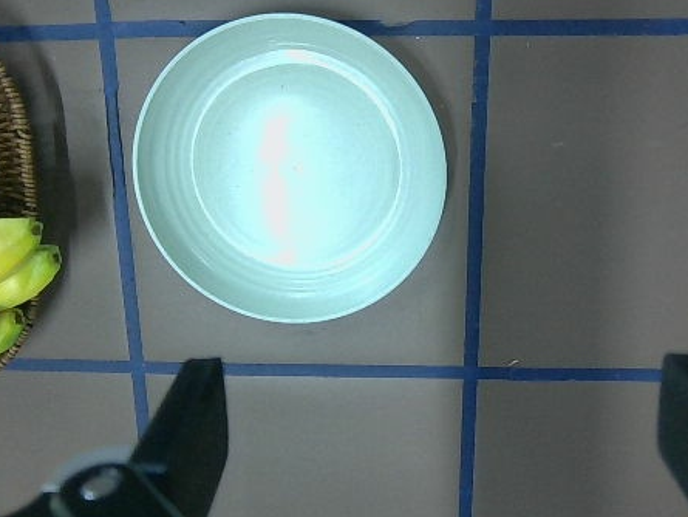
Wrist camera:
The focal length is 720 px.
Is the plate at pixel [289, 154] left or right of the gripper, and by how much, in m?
Left by 0.083 metres.
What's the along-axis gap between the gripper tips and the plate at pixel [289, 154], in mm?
313 millimetres.
